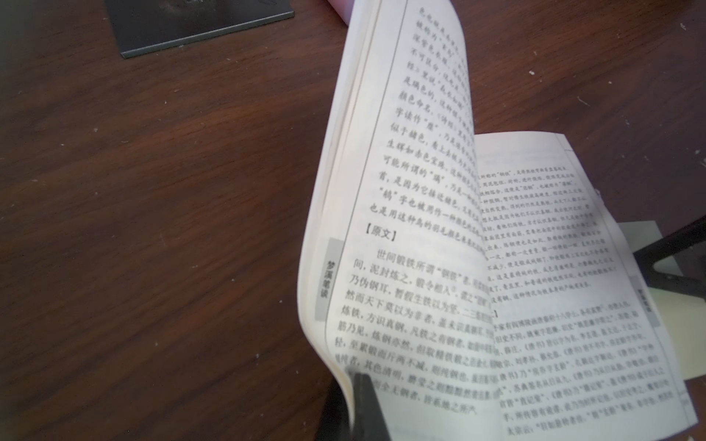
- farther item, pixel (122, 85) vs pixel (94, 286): pixel (122, 85)
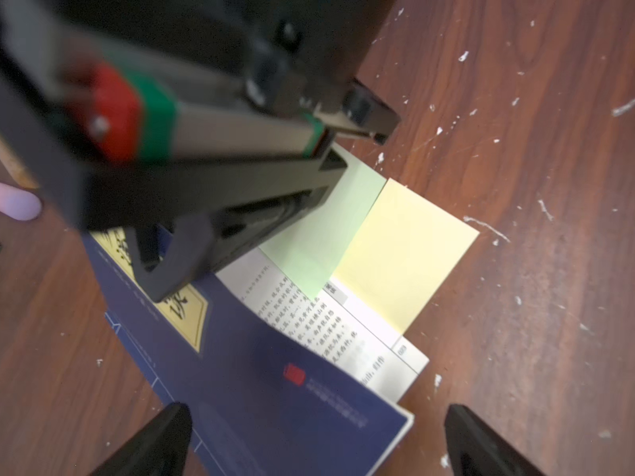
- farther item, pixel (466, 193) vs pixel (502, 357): pixel (466, 193)
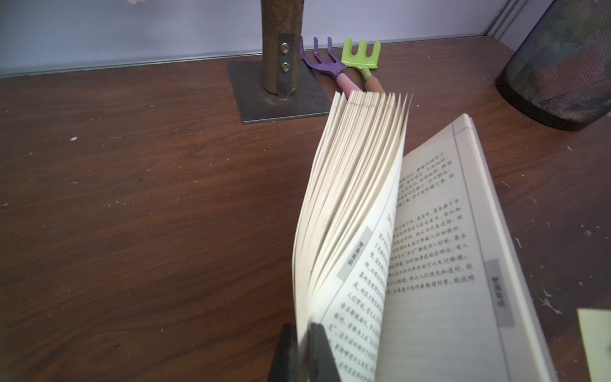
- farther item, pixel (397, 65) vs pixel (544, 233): pixel (397, 65)
